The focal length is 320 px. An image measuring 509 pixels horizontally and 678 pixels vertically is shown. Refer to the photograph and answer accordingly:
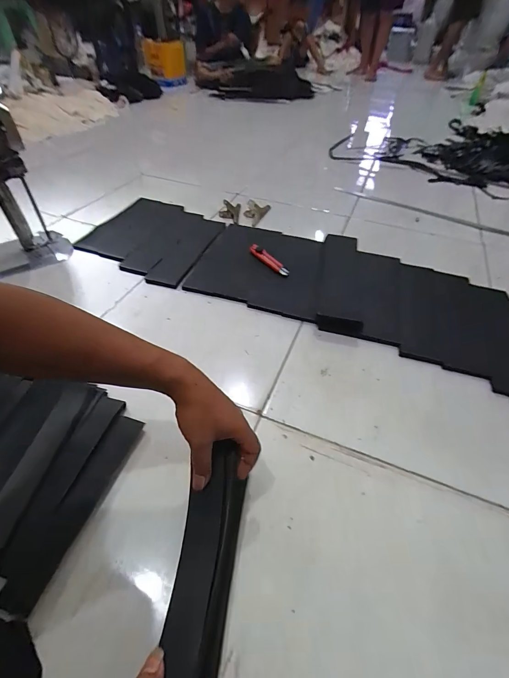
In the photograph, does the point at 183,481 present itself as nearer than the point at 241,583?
No

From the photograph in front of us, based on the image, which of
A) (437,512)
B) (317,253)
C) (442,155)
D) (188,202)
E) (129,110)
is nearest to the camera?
(437,512)

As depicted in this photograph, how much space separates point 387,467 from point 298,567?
18.8 cm

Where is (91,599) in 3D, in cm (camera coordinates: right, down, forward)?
(-18.5, 29.7, 36.8)

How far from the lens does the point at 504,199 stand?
3.979 feet

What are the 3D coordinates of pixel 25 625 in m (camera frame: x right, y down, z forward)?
(-0.244, 0.306, 0.345)

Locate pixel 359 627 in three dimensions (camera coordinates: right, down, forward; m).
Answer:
(0.116, 0.319, 0.357)

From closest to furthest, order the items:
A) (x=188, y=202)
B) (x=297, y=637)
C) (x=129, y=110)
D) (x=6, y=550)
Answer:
(x=297, y=637) < (x=6, y=550) < (x=188, y=202) < (x=129, y=110)

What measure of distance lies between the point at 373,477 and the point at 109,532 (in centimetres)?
36.7

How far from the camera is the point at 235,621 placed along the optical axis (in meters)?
0.358

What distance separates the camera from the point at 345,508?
0.443 metres

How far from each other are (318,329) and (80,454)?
0.487 m

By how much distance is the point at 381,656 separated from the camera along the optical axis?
34.0 centimetres

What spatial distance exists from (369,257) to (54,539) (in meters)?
0.859

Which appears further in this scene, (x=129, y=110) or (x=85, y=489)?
(x=129, y=110)

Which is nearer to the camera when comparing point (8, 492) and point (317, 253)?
point (8, 492)

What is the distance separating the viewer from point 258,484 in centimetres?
45.9

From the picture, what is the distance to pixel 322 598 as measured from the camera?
375mm

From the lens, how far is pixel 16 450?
0.486m

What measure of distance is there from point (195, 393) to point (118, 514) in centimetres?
22.2

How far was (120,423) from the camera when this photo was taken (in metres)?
0.507

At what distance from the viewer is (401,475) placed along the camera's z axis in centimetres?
47.2

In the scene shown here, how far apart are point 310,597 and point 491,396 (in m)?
0.455
